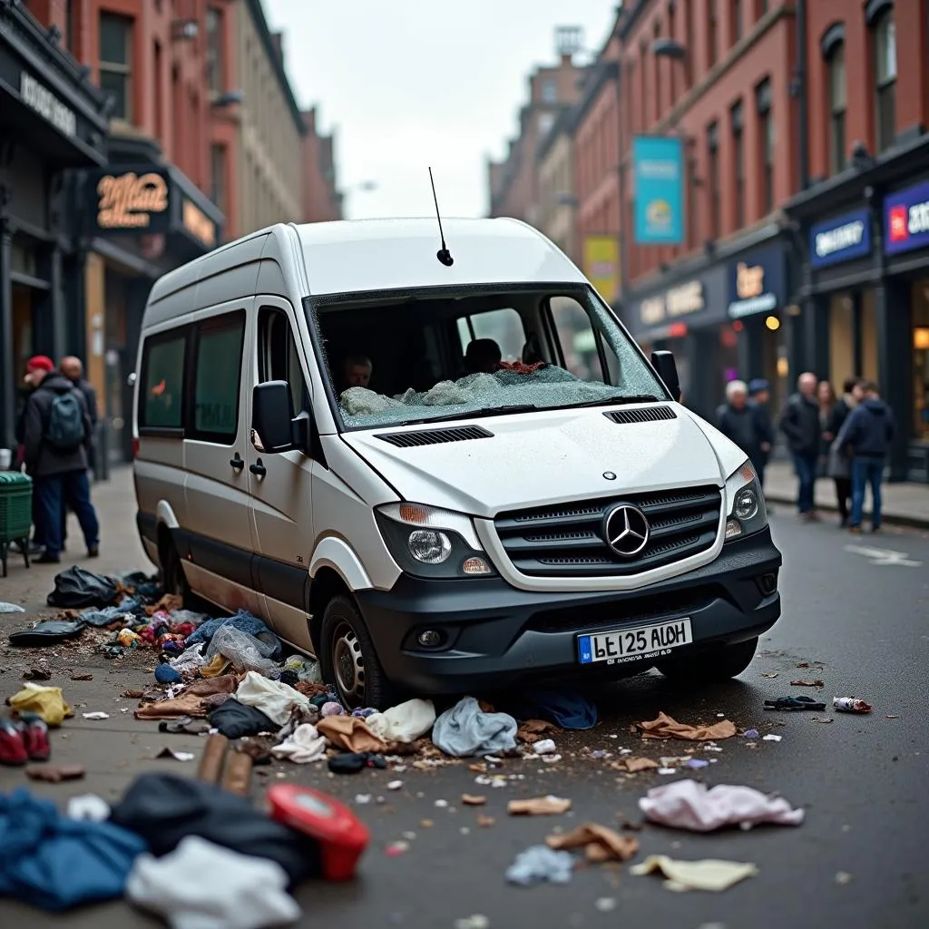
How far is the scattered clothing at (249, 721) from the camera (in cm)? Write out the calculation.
Edge pixels: (220, 704), (275, 732)
True span ≈ 28.6 cm
Apparent span = √((275 - 220)² + (732 - 704)²) = 62 px
Focal length ≈ 1370 px
Depth = focal length × true span / apparent span = 1370 × 28.6 / 62 = 632.0 cm
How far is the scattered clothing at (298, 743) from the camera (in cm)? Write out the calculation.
Edge pixels: (271, 749), (325, 749)
True span ≈ 23.2 cm
Apparent span = 325 - 271 = 54 px
Depth = focal length × true span / apparent span = 1370 × 23.2 / 54 = 588.6 cm
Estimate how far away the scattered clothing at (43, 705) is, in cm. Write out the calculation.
Edge pixels: (12, 695), (71, 717)
True span ≈ 29.2 cm
Apparent span = √((71 - 12)² + (717 - 695)²) = 63 px
Depth = focal length × true span / apparent span = 1370 × 29.2 / 63 = 635.0 cm
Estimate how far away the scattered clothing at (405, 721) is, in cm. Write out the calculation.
Edge pixels: (369, 731), (434, 708)
True span ≈ 30.5 cm
Apparent span = √((434 - 369)² + (731 - 708)²) = 69 px
Depth = focal length × true span / apparent span = 1370 × 30.5 / 69 = 605.6 cm
